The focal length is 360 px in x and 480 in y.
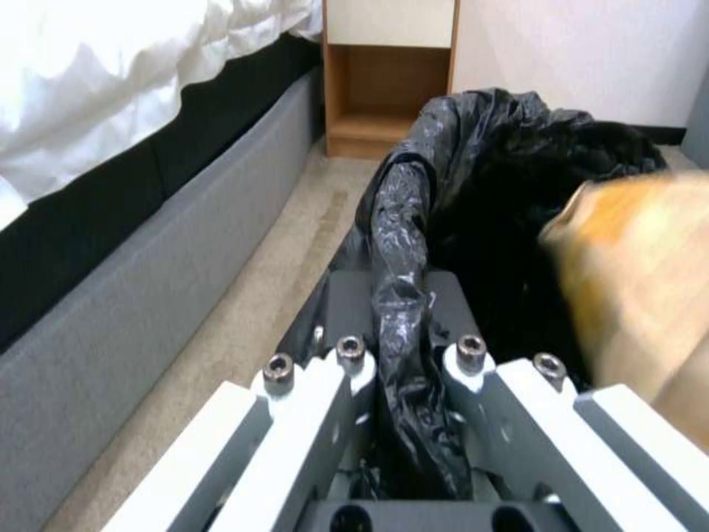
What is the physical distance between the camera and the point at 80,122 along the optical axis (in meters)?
0.38

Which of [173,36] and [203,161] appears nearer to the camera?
[173,36]

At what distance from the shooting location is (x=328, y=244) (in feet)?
2.90

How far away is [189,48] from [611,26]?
4.458 ft

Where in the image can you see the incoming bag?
(643, 280)

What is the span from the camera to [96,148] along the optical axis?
40.6cm

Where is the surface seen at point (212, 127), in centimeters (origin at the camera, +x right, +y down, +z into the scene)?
(-27.8, -19.9, 70.6)

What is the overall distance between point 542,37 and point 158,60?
129.2cm

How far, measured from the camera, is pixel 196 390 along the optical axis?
1.939ft

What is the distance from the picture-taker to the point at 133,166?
520 mm

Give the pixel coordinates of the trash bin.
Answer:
[517,169]

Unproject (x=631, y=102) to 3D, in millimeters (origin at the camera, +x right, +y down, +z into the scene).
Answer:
(990, -429, 1279)

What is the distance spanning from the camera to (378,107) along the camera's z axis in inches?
55.15

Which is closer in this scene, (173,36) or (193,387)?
(173,36)

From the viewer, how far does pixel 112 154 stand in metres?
0.42

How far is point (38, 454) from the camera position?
0.41 meters

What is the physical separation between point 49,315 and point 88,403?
4.22 inches

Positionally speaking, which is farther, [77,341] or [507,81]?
[507,81]

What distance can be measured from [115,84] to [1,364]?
25.1cm
